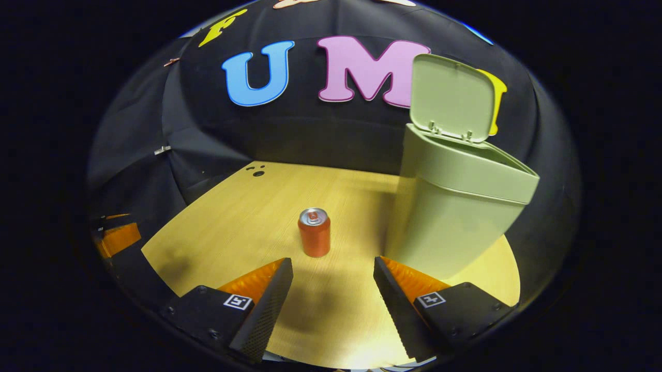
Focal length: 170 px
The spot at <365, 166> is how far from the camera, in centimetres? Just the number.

66.7

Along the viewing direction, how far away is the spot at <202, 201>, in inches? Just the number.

19.9

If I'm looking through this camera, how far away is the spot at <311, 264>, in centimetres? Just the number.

32.4

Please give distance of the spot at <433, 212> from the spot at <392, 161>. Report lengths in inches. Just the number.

18.9

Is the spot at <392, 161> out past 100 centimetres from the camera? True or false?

false

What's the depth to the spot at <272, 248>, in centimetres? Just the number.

35.9

